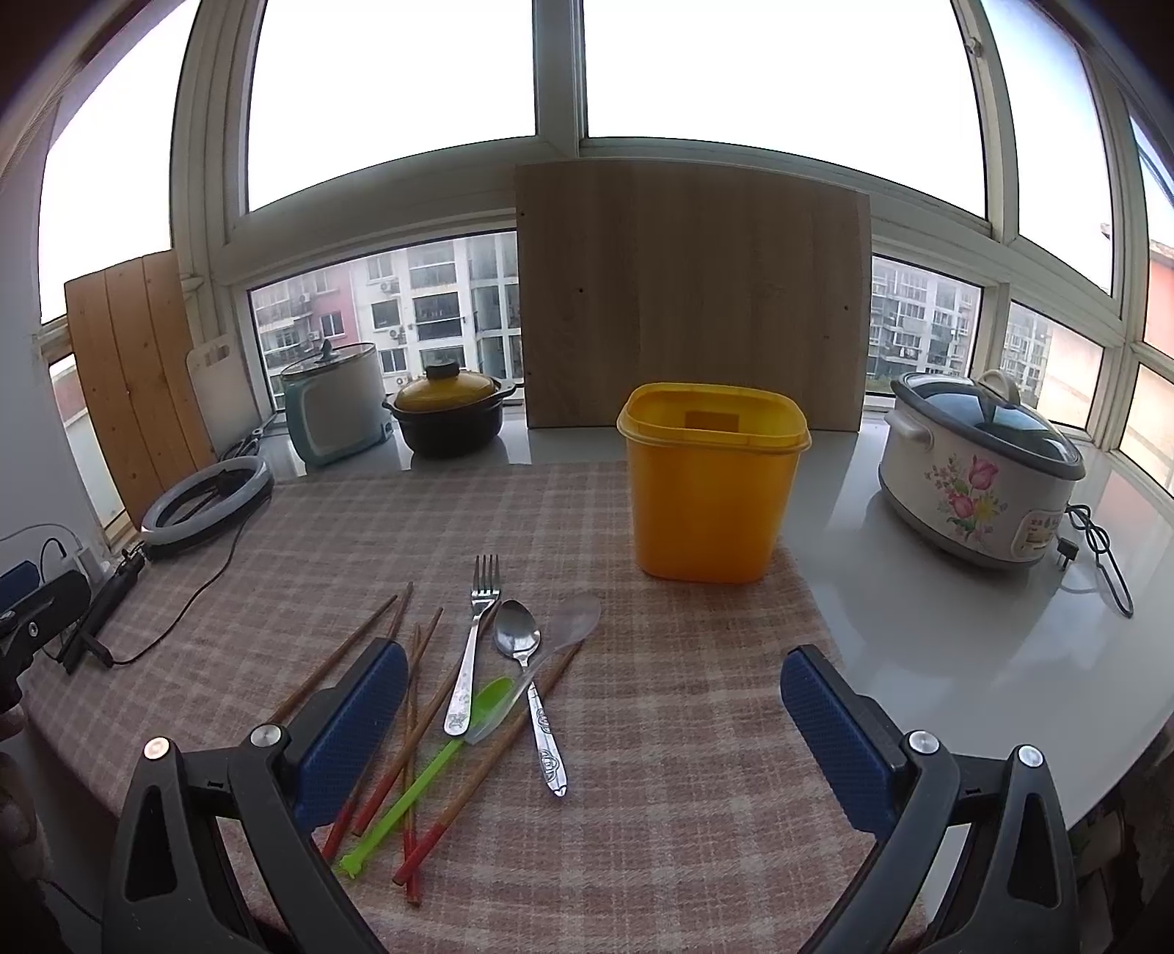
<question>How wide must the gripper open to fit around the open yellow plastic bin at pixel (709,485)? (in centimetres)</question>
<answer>The open yellow plastic bin at pixel (709,485) is roughly 12.6 centimetres across.</answer>
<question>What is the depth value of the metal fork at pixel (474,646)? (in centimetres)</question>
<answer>Along the camera's viewing axis, the metal fork at pixel (474,646) is 31.9 centimetres out.</answer>
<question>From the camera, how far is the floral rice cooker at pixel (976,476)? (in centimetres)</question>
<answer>From the viewpoint of this photo, the floral rice cooker at pixel (976,476) is 31.7 centimetres away.</answer>
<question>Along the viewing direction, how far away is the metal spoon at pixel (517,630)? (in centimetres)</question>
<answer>The metal spoon at pixel (517,630) lies at roughly 33.5 centimetres from the camera.</answer>
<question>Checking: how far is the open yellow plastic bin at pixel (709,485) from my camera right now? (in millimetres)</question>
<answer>The open yellow plastic bin at pixel (709,485) appears at a camera distance of 318 millimetres.</answer>
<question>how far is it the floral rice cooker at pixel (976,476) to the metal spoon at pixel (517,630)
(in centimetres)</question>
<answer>The distance of the floral rice cooker at pixel (976,476) from the metal spoon at pixel (517,630) is about 44.6 centimetres.</answer>
